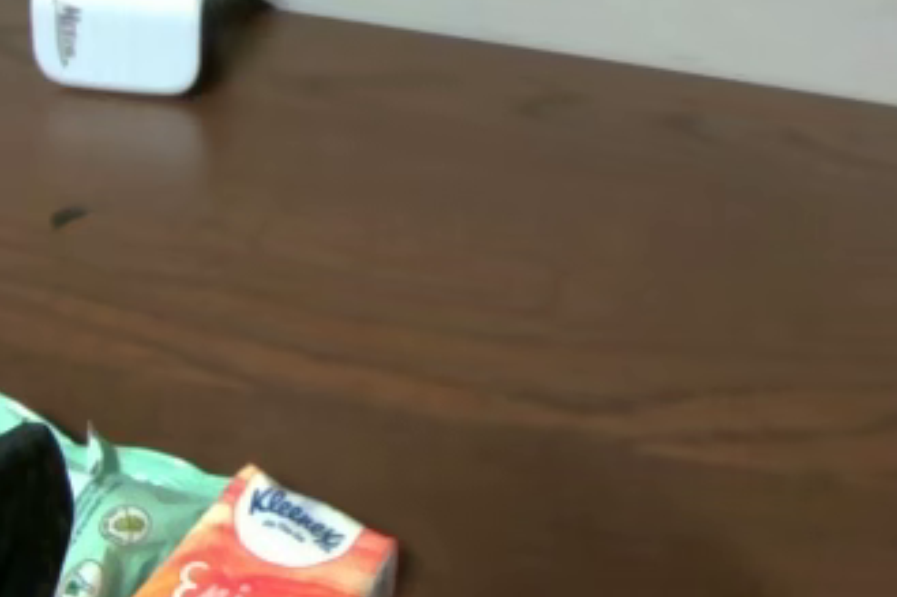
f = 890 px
Query: In the gripper's own coordinates, how far up or down is the small orange tissue packet seen at (268, 590) from its approach axis, in metres? Digits only. Count up as positive.
Result: -0.110
Query: Is the pale teal foil packet seen at (140, 492) inside 0.1 metres of the manipulator's finger tips? Reply YES or NO.
Result: NO
Query: Sideways move to line up with the small orange tissue packet seen at (268, 590), please. (in metres) Digits only. Positive means left.
Result: 0.057
Query: how far forward along the gripper's axis is the small orange tissue packet seen at (268, 590) relative to the finger tips
(in metres) Digits only.
Result: 0.081
